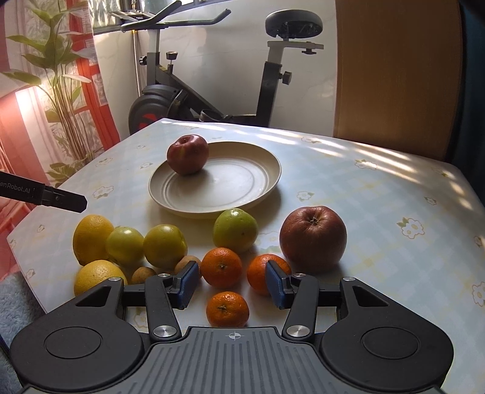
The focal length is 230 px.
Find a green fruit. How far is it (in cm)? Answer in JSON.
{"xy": [236, 230], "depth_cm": 21.8}
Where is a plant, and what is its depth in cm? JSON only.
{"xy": [61, 91], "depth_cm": 55.9}
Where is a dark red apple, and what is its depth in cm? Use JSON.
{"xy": [312, 238], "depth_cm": 18.5}
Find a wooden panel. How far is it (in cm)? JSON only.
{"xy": [393, 76], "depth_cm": 32.8}
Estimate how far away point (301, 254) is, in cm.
19.2
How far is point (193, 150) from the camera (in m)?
0.335
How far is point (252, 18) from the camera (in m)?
0.795
